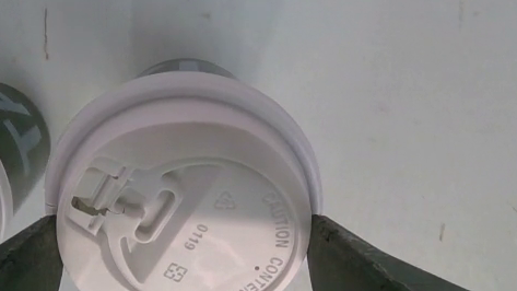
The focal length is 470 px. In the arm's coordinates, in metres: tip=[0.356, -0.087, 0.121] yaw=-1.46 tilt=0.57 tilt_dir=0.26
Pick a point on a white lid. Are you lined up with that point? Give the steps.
White lid: pixel (183, 184)
Spot straight below the gripper: (185, 226)
Error right in the picture ≈ 0.001 m
Error up in the picture ≈ 0.017 m
Picture right, in the arm's axes = (cos(yaw), sin(yaw)) = (cos(-1.46), sin(-1.46)) = (0.111, -0.994)
Picture up, in the arm's axes = (-sin(yaw), cos(yaw)) = (0.994, 0.111)
Move = error right × picture right + error up × picture up = 0.001 × (0.111, -0.994) + 0.017 × (0.994, 0.111) = (0.017, 0.001) m
New position = tip + move = (0.356, -0.087) + (0.017, 0.001) = (0.373, -0.086) m
Length of the move = √(0.017² + 0.001²) = 0.017 m
Lined up (within 0.02 m)? 0.017 < 0.02, so yes
